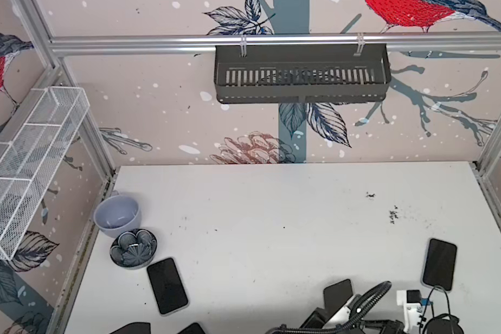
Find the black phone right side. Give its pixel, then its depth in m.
(439, 267), 0.988 m
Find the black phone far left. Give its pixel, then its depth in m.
(171, 295), 0.958 m
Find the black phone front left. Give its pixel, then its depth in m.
(193, 333), 0.894 m
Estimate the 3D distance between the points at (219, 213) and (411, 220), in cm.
54.8
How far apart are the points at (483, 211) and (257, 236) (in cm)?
65.9
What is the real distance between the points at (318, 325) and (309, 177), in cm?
60.7
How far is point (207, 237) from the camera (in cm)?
108.2
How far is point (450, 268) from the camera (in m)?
0.996
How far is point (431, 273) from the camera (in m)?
0.978
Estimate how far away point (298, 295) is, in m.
0.972
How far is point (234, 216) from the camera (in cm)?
111.8
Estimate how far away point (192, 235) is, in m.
1.096
